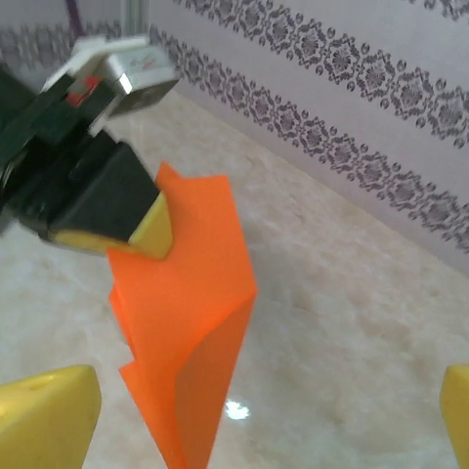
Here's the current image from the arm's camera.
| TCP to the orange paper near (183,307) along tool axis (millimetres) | 116 |
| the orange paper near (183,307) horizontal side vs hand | left |
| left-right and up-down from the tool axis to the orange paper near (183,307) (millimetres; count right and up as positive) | -50, -61 |
